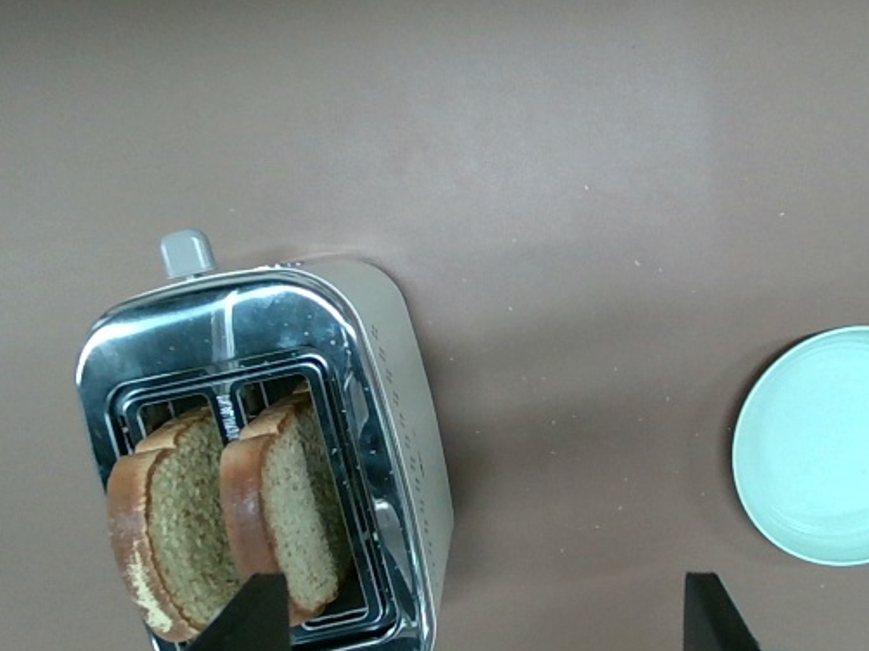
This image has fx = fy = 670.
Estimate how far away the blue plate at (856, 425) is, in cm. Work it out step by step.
Real size ≈ 19.7 cm
Edges: (852, 328), (852, 563)
Size in the image = 563 - 328 = 235 px
Depth = focal length · real size / size in the image = 670 · 19.7 / 235 = 56.2 cm
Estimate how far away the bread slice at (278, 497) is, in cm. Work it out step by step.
Real size ≈ 10.4 cm
Edges: (259, 415), (307, 619)
Size in the image = √((307 - 259)² + (619 - 415)²) = 210 px
Depth = focal length · real size / size in the image = 670 · 10.4 / 210 = 33.2 cm
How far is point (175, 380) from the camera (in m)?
0.339
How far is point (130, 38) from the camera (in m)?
0.487
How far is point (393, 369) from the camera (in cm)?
39.9
